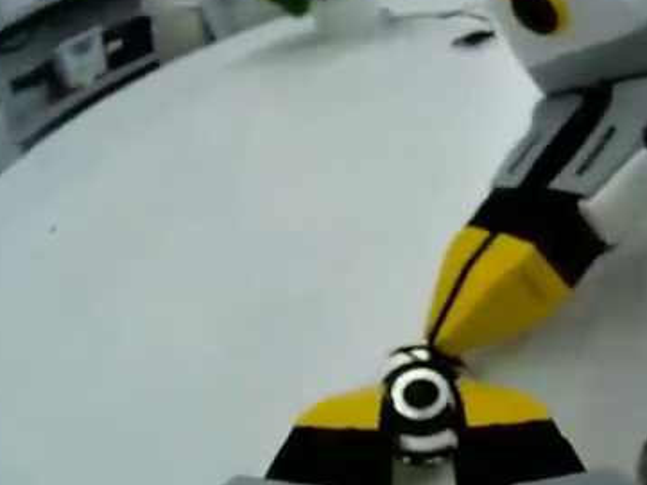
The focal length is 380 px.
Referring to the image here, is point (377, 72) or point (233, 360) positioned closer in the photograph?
point (233, 360)

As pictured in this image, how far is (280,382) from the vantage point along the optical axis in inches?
6.28

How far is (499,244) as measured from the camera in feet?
0.379

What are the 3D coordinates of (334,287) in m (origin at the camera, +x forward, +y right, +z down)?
(0.195, 0.005, 0.023)

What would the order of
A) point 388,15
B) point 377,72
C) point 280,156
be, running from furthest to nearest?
point 388,15 → point 377,72 → point 280,156

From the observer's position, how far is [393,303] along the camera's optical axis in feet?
0.582

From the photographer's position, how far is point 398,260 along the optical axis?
19.7cm

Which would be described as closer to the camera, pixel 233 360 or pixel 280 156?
pixel 233 360

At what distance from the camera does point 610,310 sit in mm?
136

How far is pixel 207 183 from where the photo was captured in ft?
1.031

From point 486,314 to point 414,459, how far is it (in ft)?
0.181

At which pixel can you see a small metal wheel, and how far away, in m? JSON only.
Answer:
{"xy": [422, 396], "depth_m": 0.122}

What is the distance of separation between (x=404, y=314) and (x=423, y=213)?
0.074 m

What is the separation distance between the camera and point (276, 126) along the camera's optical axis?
37.7cm

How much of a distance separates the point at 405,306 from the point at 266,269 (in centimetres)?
8.4

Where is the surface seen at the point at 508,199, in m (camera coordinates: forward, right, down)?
(0.138, 0.073, -0.017)

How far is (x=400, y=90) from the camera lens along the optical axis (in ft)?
1.269

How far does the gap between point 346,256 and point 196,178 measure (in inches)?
7.35
